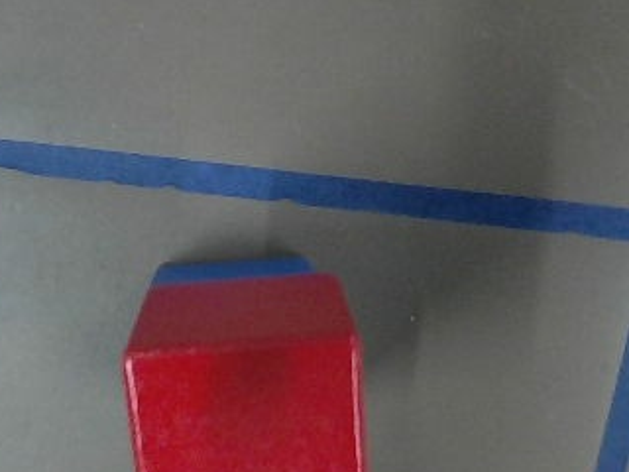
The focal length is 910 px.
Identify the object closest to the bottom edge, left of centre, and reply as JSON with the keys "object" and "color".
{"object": "block", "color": "red"}
Along the viewing direction, how far away is the red block located at <246, 437> in centimetres?
The red block located at <246, 437> sits about 19.2 cm away.
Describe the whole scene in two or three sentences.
A red block sits in the lower left part of the view, with a blue block partly visible beneath or behind it. They are on a plain grey surface, where a strip of blue tape runs across the picture above them. Another bit of blue tape shows at the lower right edge.
So how far is the red block located at <246, 437> from the surface at <523, 81> in centimetres?
Roughly 14.0 cm in a straight line.
What depth does the camera see the surface at <107, 425> at in centimetres?
The depth is 29.2 cm.
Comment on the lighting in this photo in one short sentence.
The lighting is dim and uneven, with soft shadows on the surface.
Find the distance between the surface at <523, 81> and the camera. [centimetres]
I'd say 27.3 cm.
